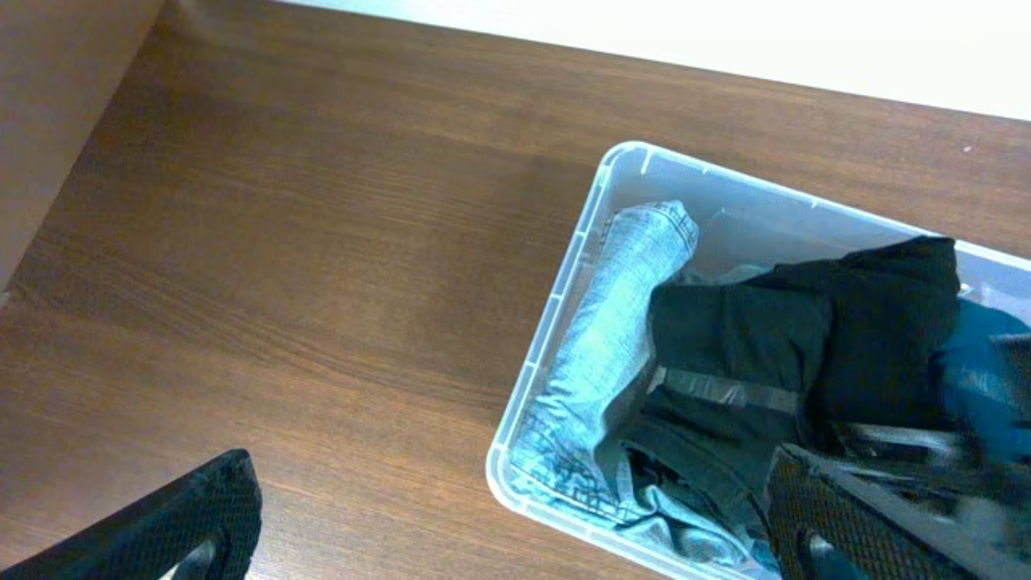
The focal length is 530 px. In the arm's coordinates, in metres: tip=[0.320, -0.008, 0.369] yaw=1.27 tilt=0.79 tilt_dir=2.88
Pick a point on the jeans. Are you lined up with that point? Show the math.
Jeans: pixel (621, 323)
Going straight down, the gripper lands at: (531, 473)
Gap right in the picture: about 0.062 m
Gap up in the picture: about 0.100 m
Picture right, in the arm's axes = (cos(yaw), sin(yaw)) = (cos(1.27), sin(1.27)) = (0.296, 0.955)
Picture up, in the arm's axes = (-sin(yaw), cos(yaw)) = (-0.955, 0.296)
Move = gap right * picture right + gap up * picture up = 0.062 * (0.296, 0.955) + 0.100 * (-0.955, 0.296) = (-0.077, 0.089) m
Target = tip + move = (0.320, -0.008) + (-0.077, 0.089) = (0.243, 0.081) m
Length of the move = sqrt((-0.077)^2 + 0.089^2) = 0.118 m
Lined up (within 0.02 m)? 0.118 >= 0.02, so no
